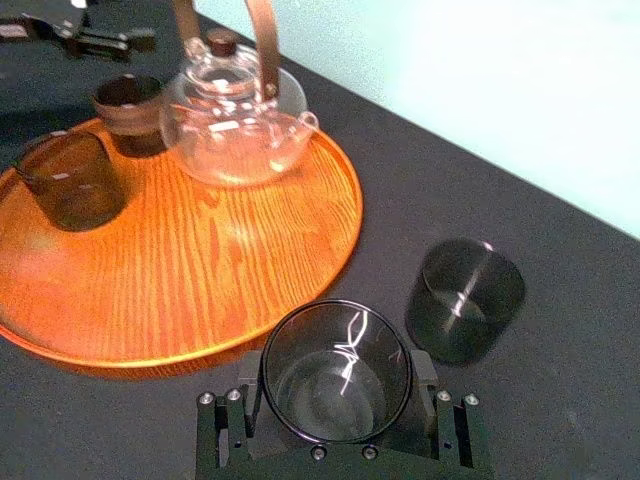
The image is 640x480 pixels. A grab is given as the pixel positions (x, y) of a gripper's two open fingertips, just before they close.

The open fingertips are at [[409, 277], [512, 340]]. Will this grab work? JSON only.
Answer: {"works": true}

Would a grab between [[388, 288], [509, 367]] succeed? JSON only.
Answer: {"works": true}

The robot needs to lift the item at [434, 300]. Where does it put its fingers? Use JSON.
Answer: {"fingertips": [[403, 274], [523, 333]]}

